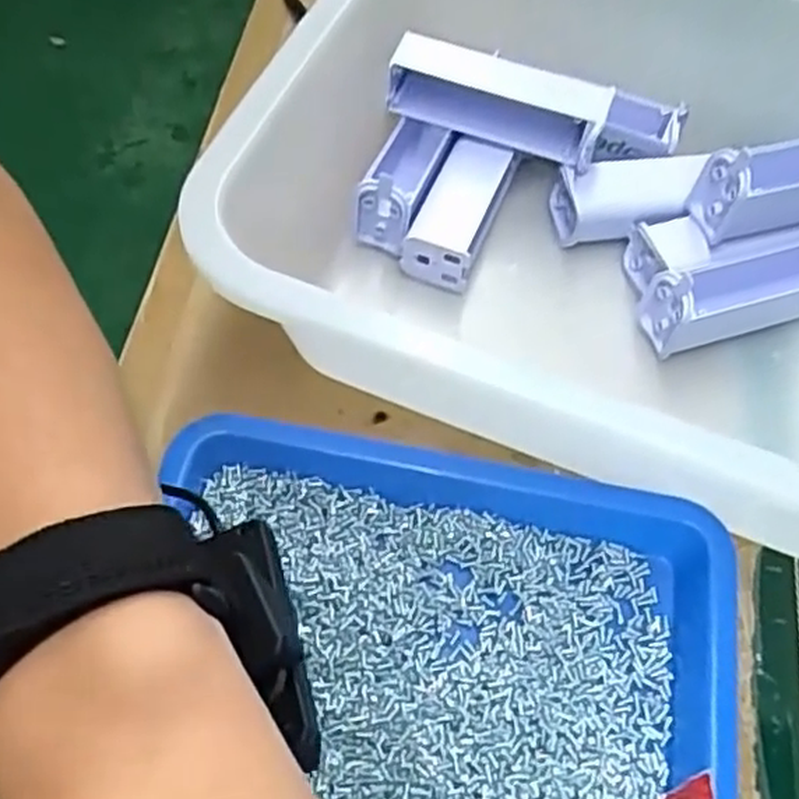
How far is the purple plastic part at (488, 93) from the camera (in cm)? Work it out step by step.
Edge pixels: (388, 70), (601, 128)
True span ≈ 10.4 cm
Span in pixels = √((601 - 388)² + (128 - 70)²) = 221 px
Focal length ≈ 830 px
Distance from the camera = focal length · true span / span in pixels = 830 · 10.4 / 221 = 39.1 cm
